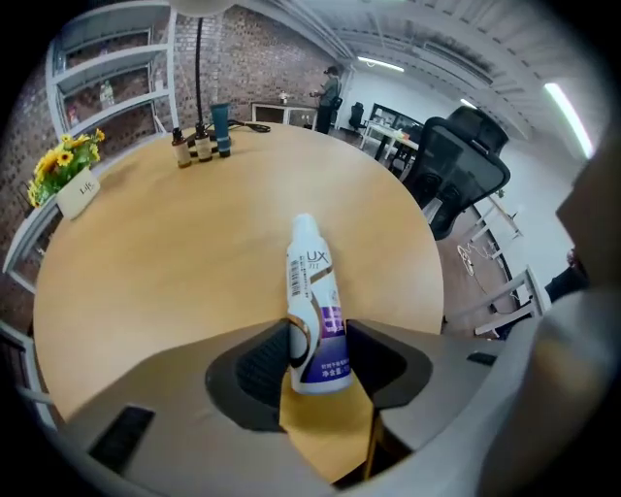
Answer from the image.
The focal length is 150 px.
Prompt: So how far away from us is the table @ column 233, row 223 in this picture? Report lengths in m. A rough figure will do.
Response: 0.17

Prompt: Please give distance of the table @ column 233, row 223 from the spot at column 426, row 252. Report lengths in m. A rough figure will do.
Response: 0.29

Prompt: The spot at column 185, row 225 is how far from the camera? Report lengths in m. A rough figure will do.
Response: 0.15

Prompt: Estimate the camera's range to the spot at column 297, row 115. Report lengths in m. A rough figure will do.
Response: 3.03

Prompt: Along the viewing direction, how far away is the spot at column 426, row 252? Report lengths in m. A rough figure will do.
Response: 0.20

Prompt: What's the distance to the spot at column 192, row 302 from the camera position? Report lengths in m. A rough figure will do.
Response: 0.11

Prompt: Determine whether the spot at column 322, row 159 is positioned farther from the camera than the spot at column 215, row 215. Return a boolean.
Response: True

Prompt: Is the spot at column 379, row 130 less than 1.2 metres away from where the picture was taken? Return a boolean.
Response: False

